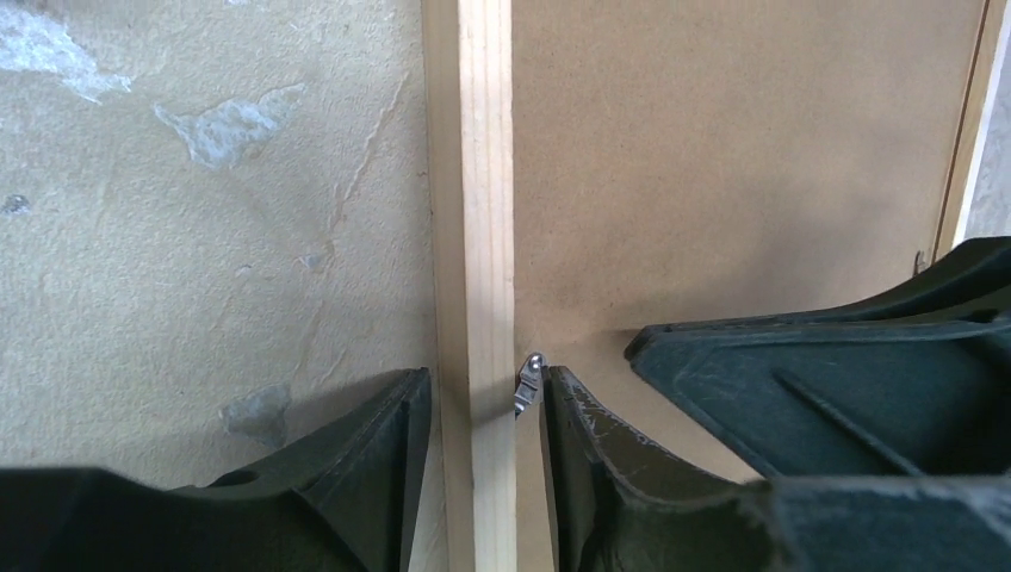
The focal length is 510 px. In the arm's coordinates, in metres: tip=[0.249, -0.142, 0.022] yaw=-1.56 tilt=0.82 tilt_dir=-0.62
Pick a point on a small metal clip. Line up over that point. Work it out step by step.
Small metal clip: at (521, 398)
Spot straight below the gripper: (486, 377)
Error right in the image ≈ 0.016 m
Error up in the image ≈ -0.012 m
Image right, in the arm's axes = (cos(yaw), sin(yaw)) = (cos(-1.56), sin(-1.56)) = (0.011, -1.000)
Image up, in the arm's axes = (-sin(yaw), cos(yaw)) = (1.000, 0.011)
Move = error right × image right + error up × image up = 0.016 × (0.011, -1.000) + (-0.012) × (1.000, 0.011) = (-0.012, -0.016) m
Target = tip + move = (0.249, -0.142) + (-0.012, -0.016) = (0.237, -0.158) m
Distance to move = √((-0.012)² + (-0.016)²) = 0.02000 m
Lined up already (within 0.02 m)? 0.02000 ≥ 0.02, so no
